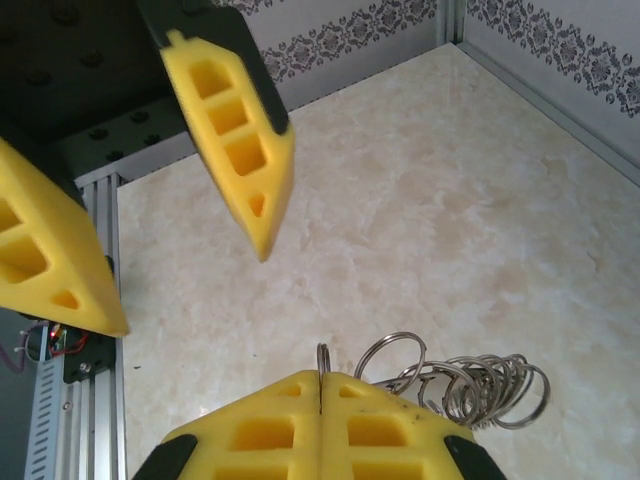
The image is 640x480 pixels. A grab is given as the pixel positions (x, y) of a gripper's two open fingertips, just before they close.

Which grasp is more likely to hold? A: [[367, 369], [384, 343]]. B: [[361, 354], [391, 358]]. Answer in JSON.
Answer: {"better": "B", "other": "too_narrow"}

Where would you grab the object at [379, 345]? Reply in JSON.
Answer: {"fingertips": [[382, 333], [393, 358]]}

